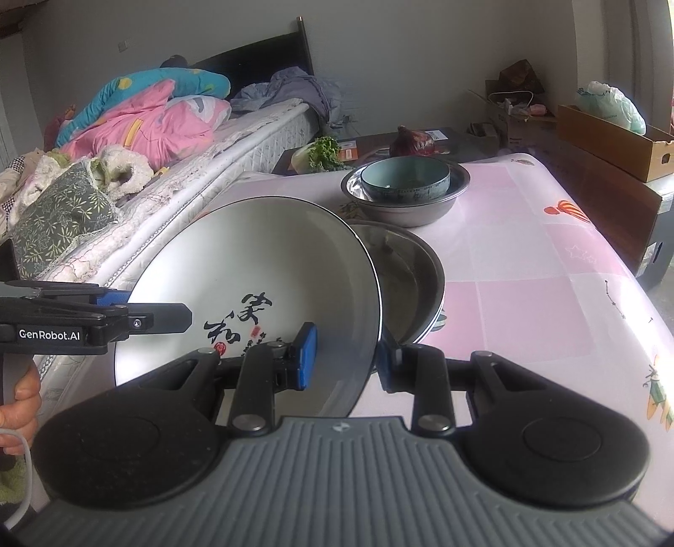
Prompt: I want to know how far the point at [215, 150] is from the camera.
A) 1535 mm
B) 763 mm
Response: B

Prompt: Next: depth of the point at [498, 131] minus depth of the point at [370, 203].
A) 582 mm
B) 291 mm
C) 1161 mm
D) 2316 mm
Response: C

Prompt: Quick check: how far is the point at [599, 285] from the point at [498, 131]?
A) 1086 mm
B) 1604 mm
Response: B

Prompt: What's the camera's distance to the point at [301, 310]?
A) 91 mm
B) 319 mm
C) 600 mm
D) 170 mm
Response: D

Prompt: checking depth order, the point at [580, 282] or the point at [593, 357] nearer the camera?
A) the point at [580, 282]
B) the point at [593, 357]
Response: B

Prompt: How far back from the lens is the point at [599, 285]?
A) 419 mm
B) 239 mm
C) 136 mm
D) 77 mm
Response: B

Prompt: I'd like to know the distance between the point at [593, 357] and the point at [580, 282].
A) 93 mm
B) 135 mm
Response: A

